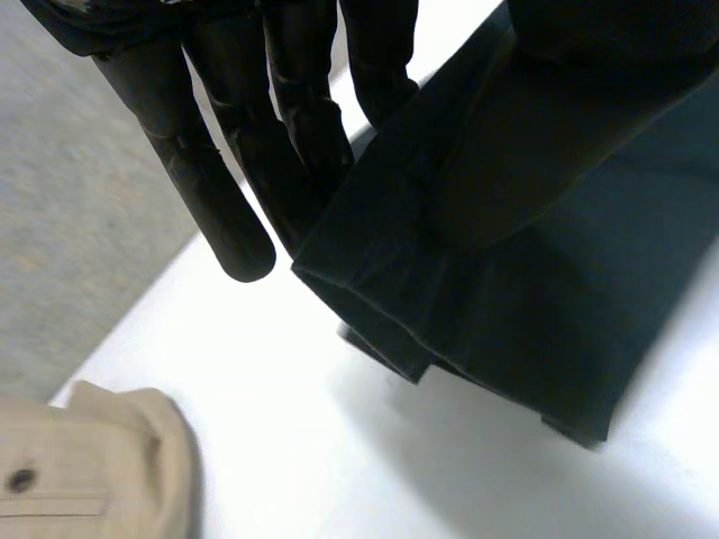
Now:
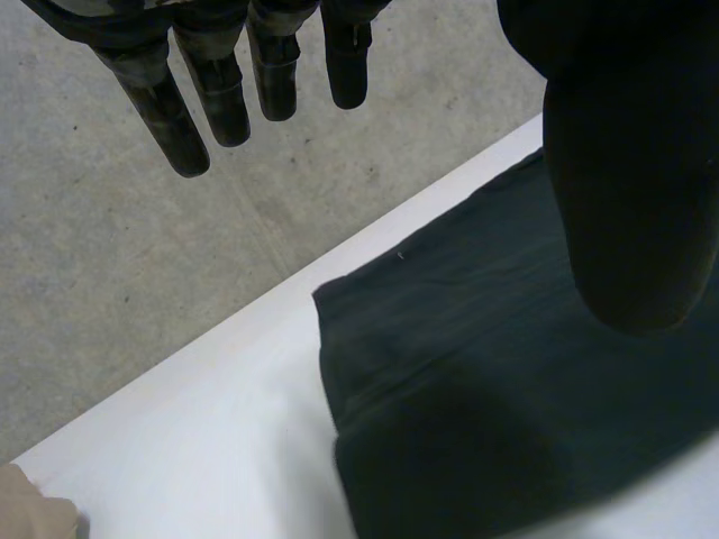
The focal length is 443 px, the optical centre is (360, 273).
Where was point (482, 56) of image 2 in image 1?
out of view
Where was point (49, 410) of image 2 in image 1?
[81, 336]
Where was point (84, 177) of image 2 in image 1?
[22, 114]
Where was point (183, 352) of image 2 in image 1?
[180, 259]
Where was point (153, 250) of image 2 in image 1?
[119, 173]
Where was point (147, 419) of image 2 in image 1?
[177, 321]
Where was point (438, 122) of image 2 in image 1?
out of view
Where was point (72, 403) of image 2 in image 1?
[98, 326]
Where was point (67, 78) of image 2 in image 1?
out of view
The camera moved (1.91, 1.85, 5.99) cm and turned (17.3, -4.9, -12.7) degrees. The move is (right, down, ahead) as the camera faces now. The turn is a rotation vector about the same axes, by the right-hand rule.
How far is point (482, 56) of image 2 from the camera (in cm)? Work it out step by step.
Match in image 1: out of view, so can't triangulate
Depth by eye ≈ 81.7 cm
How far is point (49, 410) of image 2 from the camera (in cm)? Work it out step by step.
Match in image 1: (81, 336)
Lens distortion: small
With the camera's turn undone = (81, 336) rotated by (-17.3, 4.9, 12.7) degrees = (92, 412)
Shift in x = 92 − 49 = 43 px
Pixels from centre = 92 − 360 = -268 px
Depth = (focal length × move right − pixels from centre × move ahead) / shift = (443 × 1.91 − (-268) × 5.99) / 43 = (846.13 − (-1605.32)) / 43 = 2451.45 / 43 = 57.0 cm
